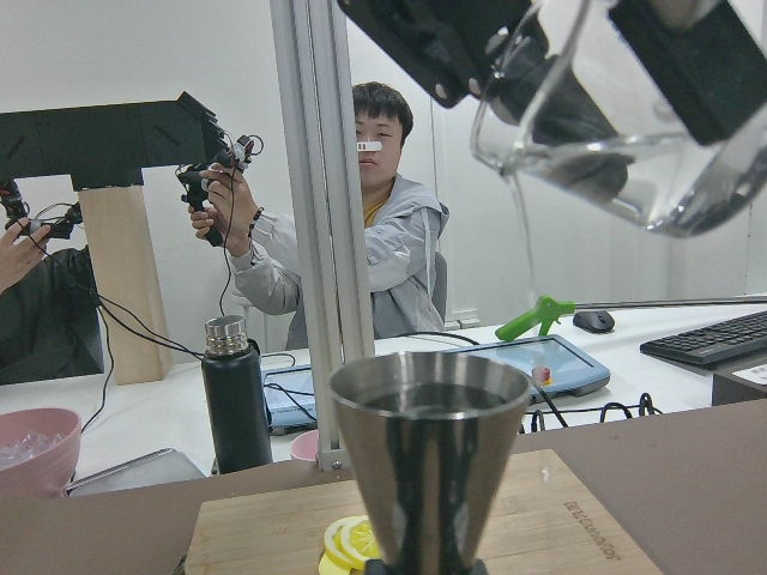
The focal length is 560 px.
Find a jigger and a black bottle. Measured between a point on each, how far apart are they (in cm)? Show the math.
Jigger: pixel (427, 419), depth ≈ 13.8 cm
Black bottle: pixel (233, 359), depth ≈ 68.0 cm
Difference across the image ≈ 20.2 cm
Depth difference = 68.0 − 13.8 = 54.2 cm
Total distance = √(difference across the image² + depth difference²) = √(20.2² + 54.2²) = 57.8 cm
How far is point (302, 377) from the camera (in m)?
1.021
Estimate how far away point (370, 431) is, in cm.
14.1
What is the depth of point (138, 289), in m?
1.107
